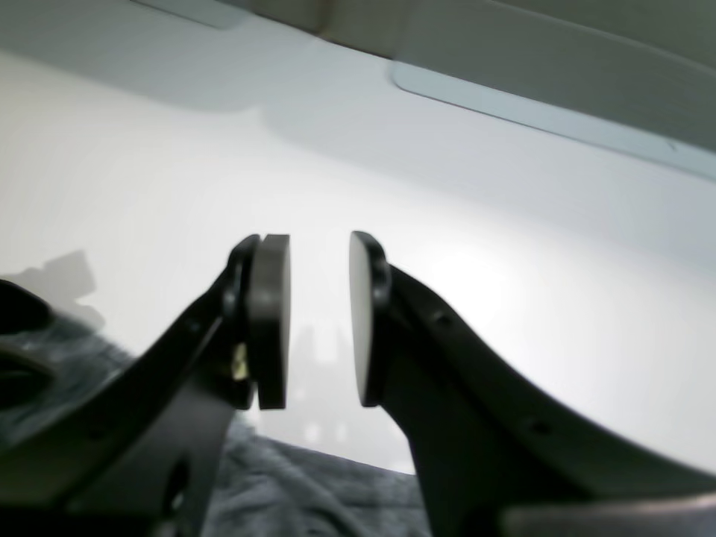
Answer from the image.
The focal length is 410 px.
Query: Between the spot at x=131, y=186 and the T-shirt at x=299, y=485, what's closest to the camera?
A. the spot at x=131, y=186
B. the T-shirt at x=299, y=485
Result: B
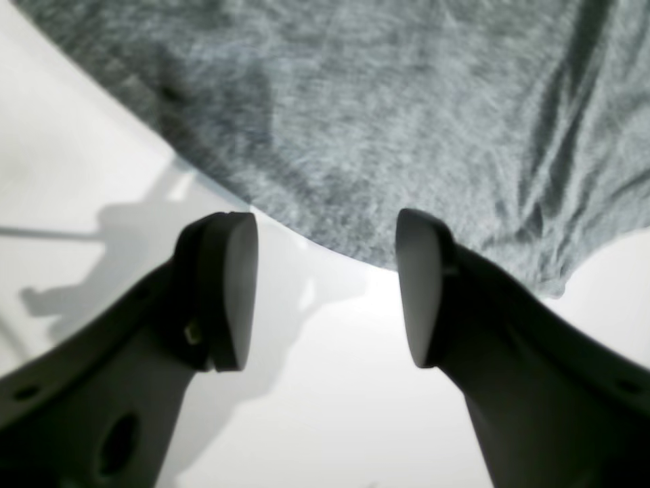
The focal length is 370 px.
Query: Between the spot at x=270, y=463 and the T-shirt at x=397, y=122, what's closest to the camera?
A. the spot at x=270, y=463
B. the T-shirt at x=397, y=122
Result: B
